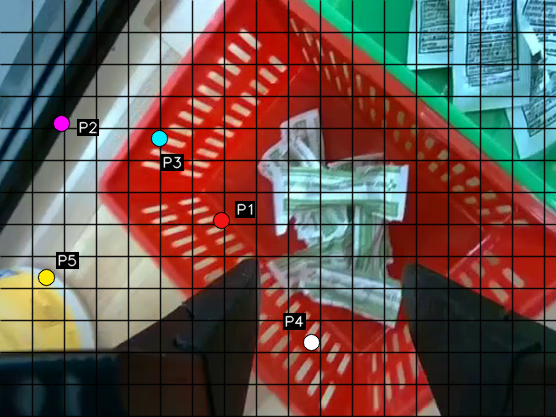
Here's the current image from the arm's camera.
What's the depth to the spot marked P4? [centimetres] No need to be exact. 17 cm
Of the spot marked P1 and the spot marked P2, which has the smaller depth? The spot marked P1
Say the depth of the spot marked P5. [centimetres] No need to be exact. 24 cm
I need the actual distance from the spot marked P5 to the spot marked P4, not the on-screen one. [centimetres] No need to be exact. 18 cm
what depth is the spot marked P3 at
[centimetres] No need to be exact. 17 cm
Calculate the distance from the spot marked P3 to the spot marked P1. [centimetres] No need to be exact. 6 cm
